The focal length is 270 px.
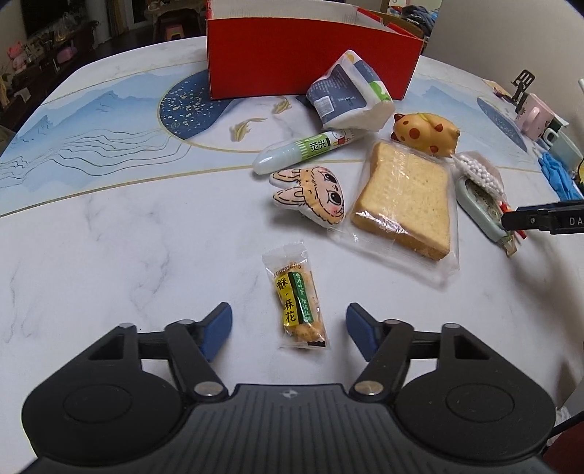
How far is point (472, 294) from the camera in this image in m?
0.19

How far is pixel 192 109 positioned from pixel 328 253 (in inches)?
9.37

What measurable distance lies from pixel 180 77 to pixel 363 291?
392 millimetres

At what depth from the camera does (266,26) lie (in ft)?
0.74

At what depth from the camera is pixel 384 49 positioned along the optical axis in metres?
0.27

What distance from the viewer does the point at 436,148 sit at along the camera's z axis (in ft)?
0.85

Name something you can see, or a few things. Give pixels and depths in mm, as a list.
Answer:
- glossy white marble-pattern table [128, 237]: 188 mm

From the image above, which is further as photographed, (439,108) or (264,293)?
(439,108)

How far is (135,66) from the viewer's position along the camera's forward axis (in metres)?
0.37

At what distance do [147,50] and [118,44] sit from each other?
3676 millimetres

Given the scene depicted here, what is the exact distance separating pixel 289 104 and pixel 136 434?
0.34 m

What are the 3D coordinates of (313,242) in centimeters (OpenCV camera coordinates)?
(1.8, -0.1, 20.1)

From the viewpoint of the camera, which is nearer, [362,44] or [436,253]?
[436,253]

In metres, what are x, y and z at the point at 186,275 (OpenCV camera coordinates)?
(-0.071, 0.022, 0.178)

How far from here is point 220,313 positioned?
0.13 metres

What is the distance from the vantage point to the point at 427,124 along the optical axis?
0.25 meters

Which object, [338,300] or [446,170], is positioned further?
[446,170]

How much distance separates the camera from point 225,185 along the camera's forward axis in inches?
8.81
